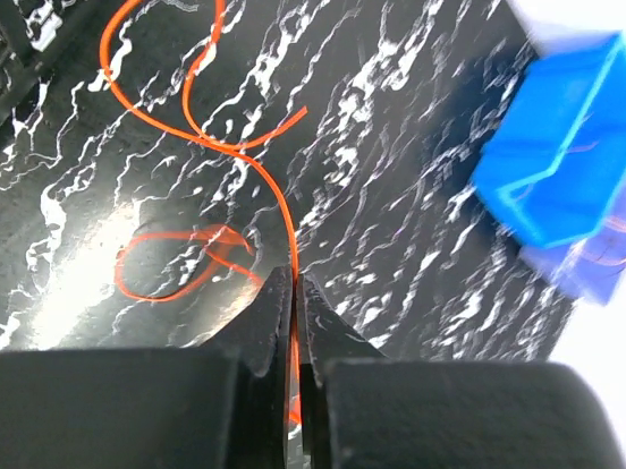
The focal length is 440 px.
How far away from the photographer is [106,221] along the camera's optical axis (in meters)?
0.377

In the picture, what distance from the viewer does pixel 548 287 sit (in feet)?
2.458

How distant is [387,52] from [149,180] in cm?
29.8

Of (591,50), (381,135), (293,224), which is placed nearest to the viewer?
(293,224)

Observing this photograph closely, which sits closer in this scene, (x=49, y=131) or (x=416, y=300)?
(x=49, y=131)

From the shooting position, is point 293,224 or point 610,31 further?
point 610,31

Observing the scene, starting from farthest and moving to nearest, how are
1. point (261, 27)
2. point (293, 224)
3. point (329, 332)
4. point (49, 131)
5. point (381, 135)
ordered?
point (381, 135) > point (293, 224) > point (261, 27) > point (49, 131) > point (329, 332)

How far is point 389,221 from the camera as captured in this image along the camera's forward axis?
542mm

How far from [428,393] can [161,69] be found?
1.297 ft

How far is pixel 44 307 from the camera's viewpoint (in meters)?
0.365

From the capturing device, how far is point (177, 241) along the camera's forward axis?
1.354ft

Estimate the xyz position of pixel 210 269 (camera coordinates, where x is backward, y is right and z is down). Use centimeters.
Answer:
(-43.5, -10.1, 3.4)

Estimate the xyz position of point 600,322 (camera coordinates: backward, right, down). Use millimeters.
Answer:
(-808, 520, 159)

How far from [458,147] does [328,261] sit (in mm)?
237

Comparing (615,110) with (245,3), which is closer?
(245,3)

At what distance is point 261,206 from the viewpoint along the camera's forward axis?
0.450 metres

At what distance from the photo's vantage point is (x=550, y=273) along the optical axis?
0.703 meters

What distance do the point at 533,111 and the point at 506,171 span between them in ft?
0.320

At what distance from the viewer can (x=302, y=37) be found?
438 mm

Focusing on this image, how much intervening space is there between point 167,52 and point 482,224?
471mm

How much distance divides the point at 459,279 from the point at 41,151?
527 millimetres

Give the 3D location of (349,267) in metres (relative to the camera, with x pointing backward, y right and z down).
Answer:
(-0.524, 0.043, 0.039)

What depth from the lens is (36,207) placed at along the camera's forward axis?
1.142 feet
